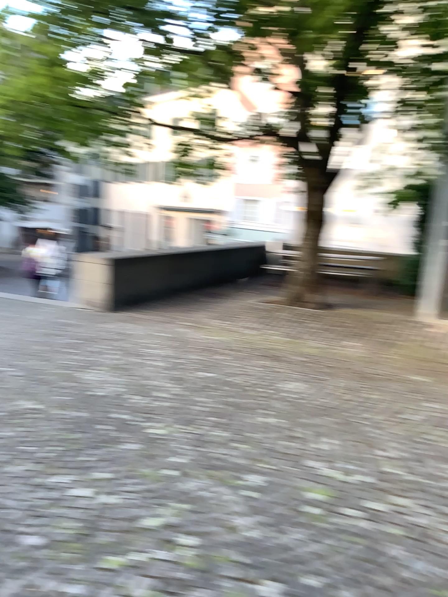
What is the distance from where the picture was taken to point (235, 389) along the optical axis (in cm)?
407

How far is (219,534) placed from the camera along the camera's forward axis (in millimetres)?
2070

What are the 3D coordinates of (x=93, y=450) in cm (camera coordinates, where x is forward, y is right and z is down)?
(287, -75, 92)

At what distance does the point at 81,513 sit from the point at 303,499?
1.03 m

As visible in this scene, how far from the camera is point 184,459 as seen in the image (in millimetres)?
2771

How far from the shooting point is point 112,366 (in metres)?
4.70

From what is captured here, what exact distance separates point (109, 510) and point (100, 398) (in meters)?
1.61

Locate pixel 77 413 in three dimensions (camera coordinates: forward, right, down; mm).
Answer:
(3465, -1023, 847)

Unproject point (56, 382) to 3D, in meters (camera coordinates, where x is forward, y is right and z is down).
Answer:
(4.15, -1.40, 0.76)

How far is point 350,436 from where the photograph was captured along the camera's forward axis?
3129 mm

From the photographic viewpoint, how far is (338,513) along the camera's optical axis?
7.37ft

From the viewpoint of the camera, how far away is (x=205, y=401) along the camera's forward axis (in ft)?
12.4

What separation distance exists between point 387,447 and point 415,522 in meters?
0.80

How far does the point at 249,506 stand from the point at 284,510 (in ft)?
0.53

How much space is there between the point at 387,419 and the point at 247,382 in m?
1.25

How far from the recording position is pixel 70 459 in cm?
274

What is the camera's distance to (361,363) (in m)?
4.92
